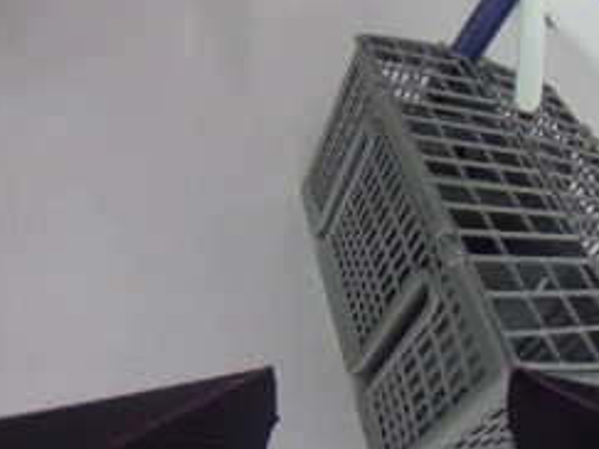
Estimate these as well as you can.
Input: Depth to the grey cutlery basket seen at (494, 252), please. (Unit: mm) Digits only.
Output: 211
Input: Depth to the surface at (40, 344), please. (Unit: mm) Digits only.
Output: 255
Input: Depth to the surface at (499, 270), please. (Unit: mm) Digits only.
Output: 202
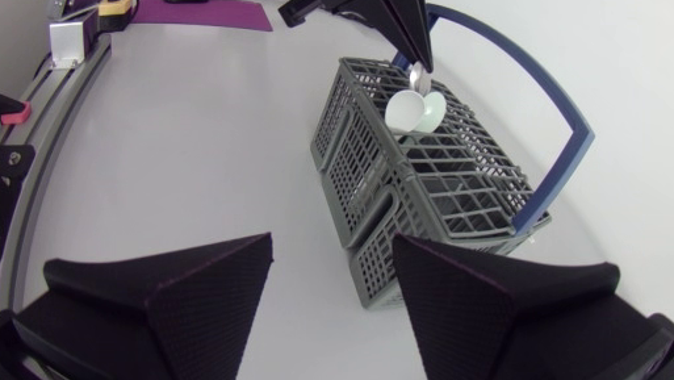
Input: Depth to the surface at (259, 151), please. (Unit: mm) Digits only.
Output: 328
Input: Depth to the basket seen at (439, 197), please. (Unit: mm) Digits only.
Output: 179
Input: Depth to the spoon seen at (413, 108), please. (Unit: mm) Digits only.
Output: 203
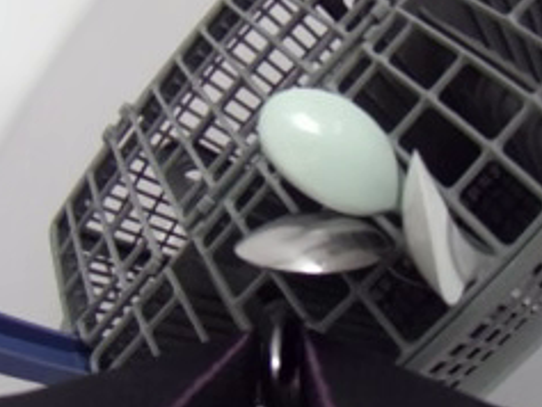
Input: Depth to the surface at (21, 346), please. (Unit: mm) Digits only.
Output: 143
Input: Depth to the surface at (428, 236), please. (Unit: mm) Digits only.
Output: 88
Input: Depth to the silver spoon seen at (312, 243), please. (Unit: mm) Digits only.
Output: 101
